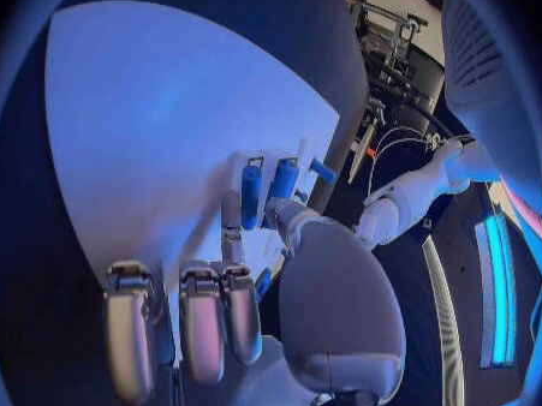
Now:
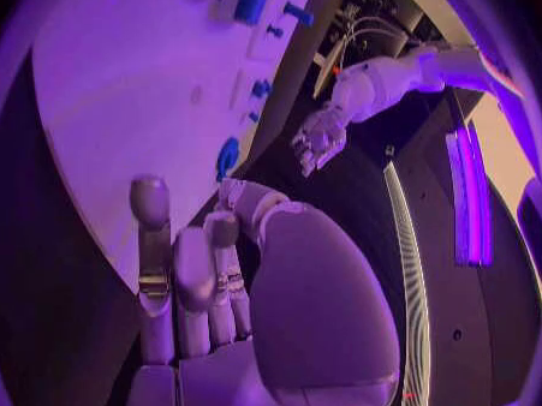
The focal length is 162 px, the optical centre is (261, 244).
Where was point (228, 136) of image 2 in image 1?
[263, 269]
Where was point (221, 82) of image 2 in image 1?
[255, 248]
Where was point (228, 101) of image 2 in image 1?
[262, 253]
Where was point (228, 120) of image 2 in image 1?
[263, 261]
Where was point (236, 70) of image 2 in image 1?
[267, 233]
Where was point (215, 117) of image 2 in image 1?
[251, 267]
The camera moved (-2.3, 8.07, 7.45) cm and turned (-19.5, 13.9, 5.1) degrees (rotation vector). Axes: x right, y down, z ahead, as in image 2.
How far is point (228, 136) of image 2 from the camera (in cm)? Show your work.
In image 1: (263, 269)
Lens distortion: too large to triangulate
Depth by eye ≈ 25.8 cm
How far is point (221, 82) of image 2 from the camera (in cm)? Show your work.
In image 1: (255, 248)
Lens distortion: too large to triangulate
Depth by eye ≈ 15.3 cm
